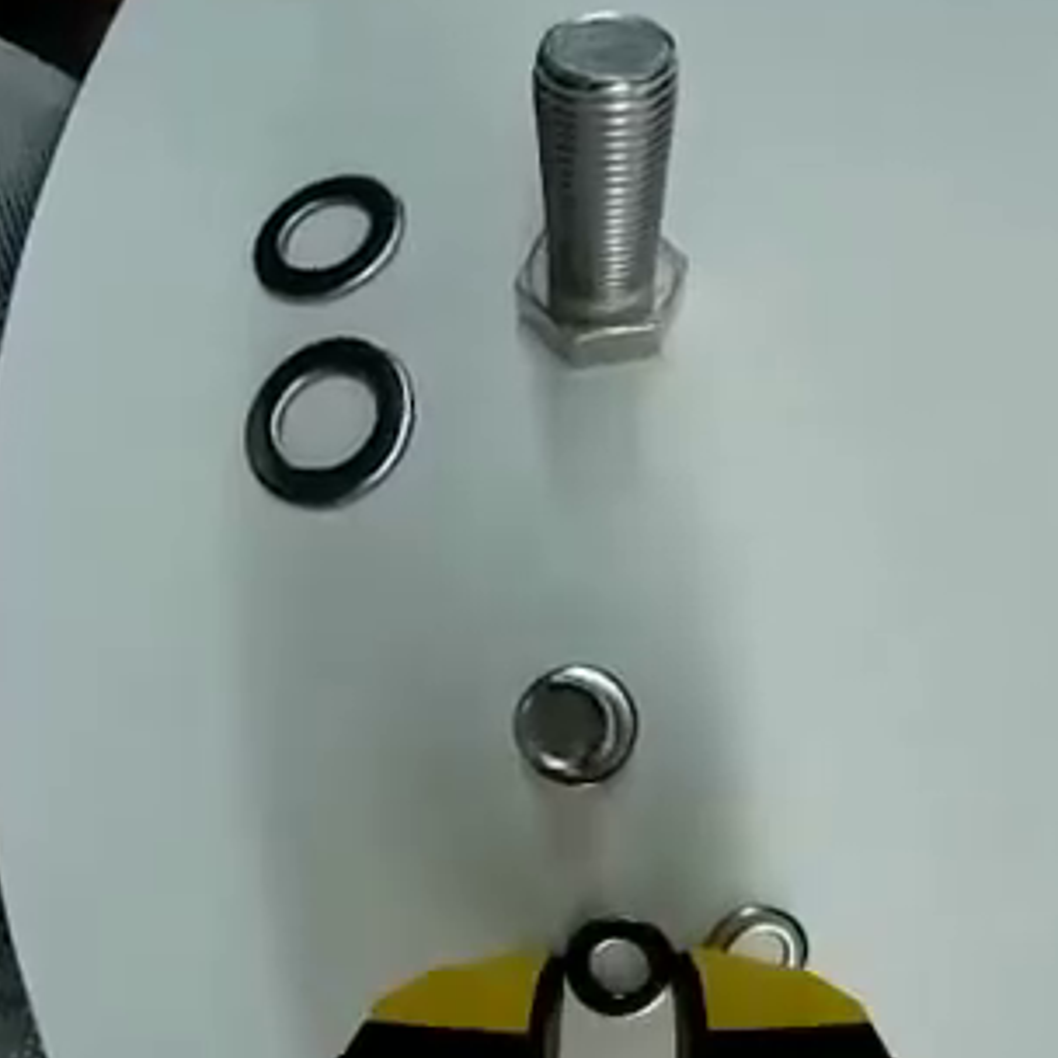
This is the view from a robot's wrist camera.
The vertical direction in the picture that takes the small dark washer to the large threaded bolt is up.
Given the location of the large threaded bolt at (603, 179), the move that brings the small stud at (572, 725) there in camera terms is 0.5 centimeters to the right, 7.9 centimeters up and 3.5 centimeters back.
